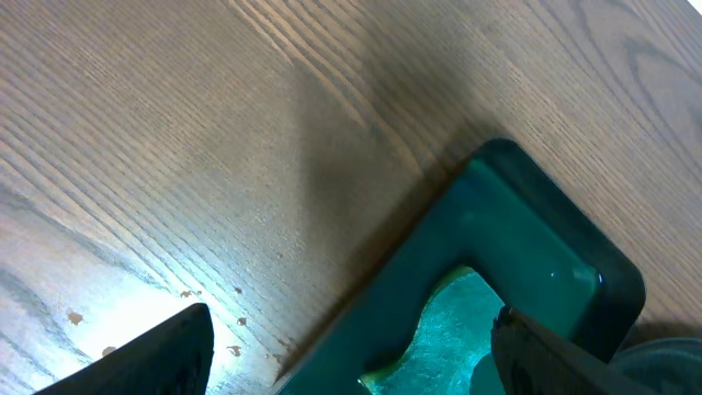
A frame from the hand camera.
- fingers to the green sponge forward along the gripper's axis (meters): 0.102
- planar fingertip move to the green sponge (meters): right 0.058, then down 0.145
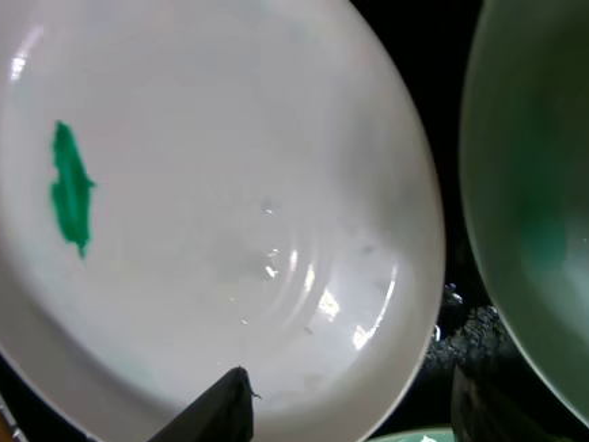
- fingers to the white plate @ (261, 266) forward along the gripper's axis (meters): 0.059
- planar fingertip move to the white plate @ (261, 266) (meters): left 0.028, then up 0.003
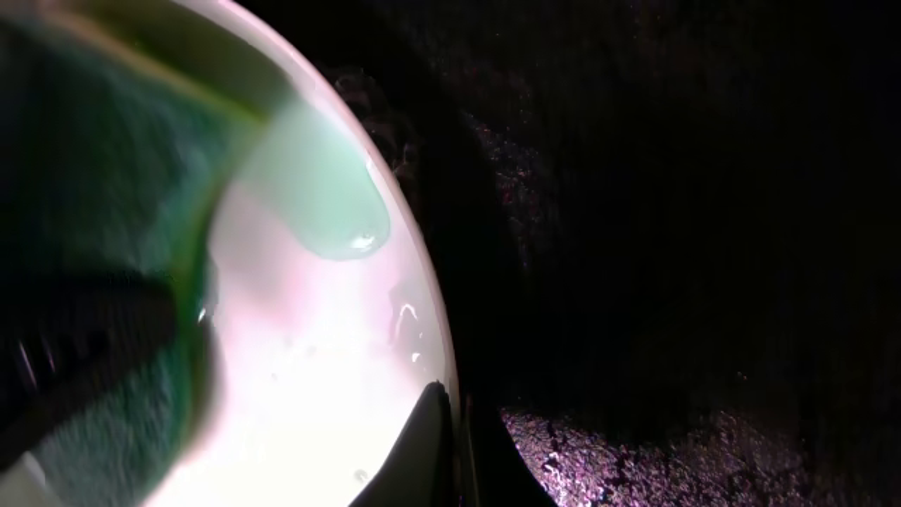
- fingers to the green sponge @ (123, 140) forward along the gripper's axis (meters): 0.026
- planar fingertip move to the green sponge @ (123, 140) (meters): left 0.070, then up 0.052
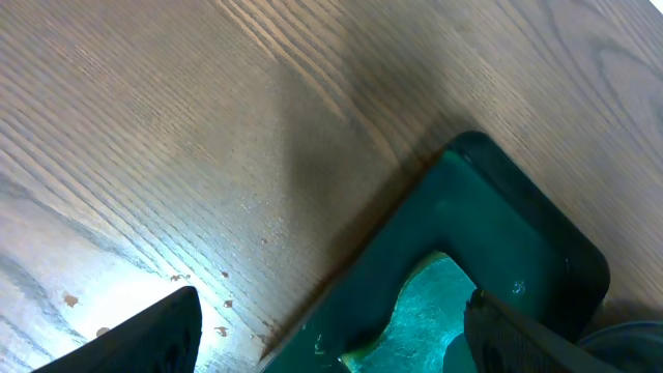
- fingers to the green sponge forward along the gripper's axis (meters): 0.101
- planar fingertip move to the green sponge (meters): right 0.058, then down 0.145
